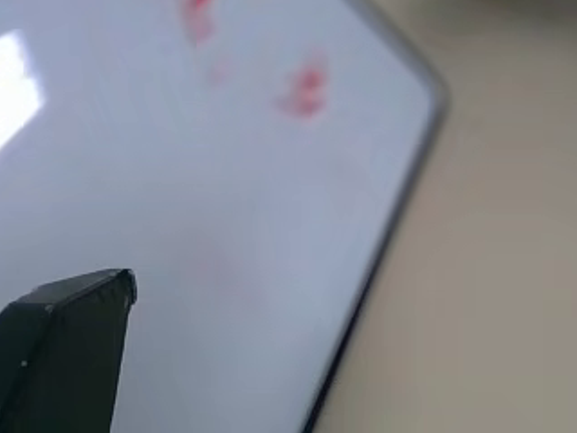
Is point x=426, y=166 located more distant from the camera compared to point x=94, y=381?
Yes.
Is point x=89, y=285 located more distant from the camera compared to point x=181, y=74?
No.
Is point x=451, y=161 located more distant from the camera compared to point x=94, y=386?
Yes.
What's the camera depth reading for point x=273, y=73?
Depth: 25.0 cm.
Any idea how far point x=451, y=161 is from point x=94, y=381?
Estimated: 21.7 cm.
